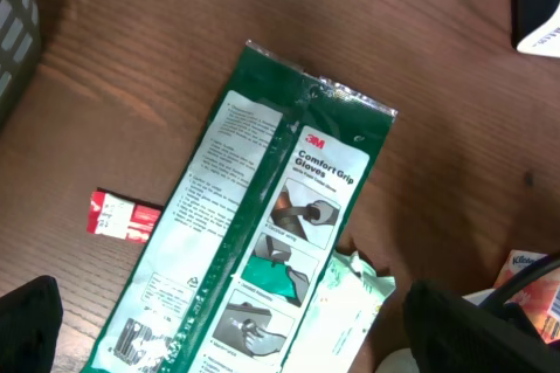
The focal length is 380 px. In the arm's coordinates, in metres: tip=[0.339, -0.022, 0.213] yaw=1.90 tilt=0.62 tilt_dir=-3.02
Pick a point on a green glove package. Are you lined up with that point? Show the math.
Green glove package: at (209, 317)
Where the gripper would land if lowered vertically: (189, 247)
Gap right in the image ≈ 0.016 m
Gap up in the image ≈ -0.051 m
Image right, in the arm's axes = (cos(yaw), sin(yaw)) = (cos(1.90), sin(1.90)) = (-0.323, 0.946)
Image up, in the arm's axes = (-sin(yaw), cos(yaw)) = (-0.946, -0.323)
Move = gap right × image right + gap up × image up = 0.016 × (-0.323, 0.946) + (-0.051) × (-0.946, -0.323) = (0.043, 0.032) m
New position = tip + move = (0.339, -0.022) + (0.043, 0.032) = (0.382, 0.010) m
Distance to move = √(0.043² + 0.032²) = 0.054 m
Lined up (within 0.02 m)? 0.054 ≥ 0.02, so no
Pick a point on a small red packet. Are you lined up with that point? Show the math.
Small red packet: at (124, 216)
Where the gripper would land if lowered vertically: (189, 247)
Gap right in the image ≈ -0.052 m
Gap up in the image ≈ 0.022 m
Image right, in the arm's axes = (cos(yaw), sin(yaw)) = (cos(1.90), sin(1.90)) = (-0.323, 0.946)
Image up, in the arm's axes = (-sin(yaw), cos(yaw)) = (-0.946, -0.323)
Move = gap right × image right + gap up × image up = -0.052 × (-0.323, 0.946) + 0.022 × (-0.946, -0.323) = (-0.004, -0.056) m
New position = tip + move = (0.339, -0.022) + (-0.004, -0.056) = (0.335, -0.078) m
Distance to move = √((-0.004)² + (-0.056)²) = 0.056 m
Lined up (within 0.02 m)? 0.056 ≥ 0.02, so no
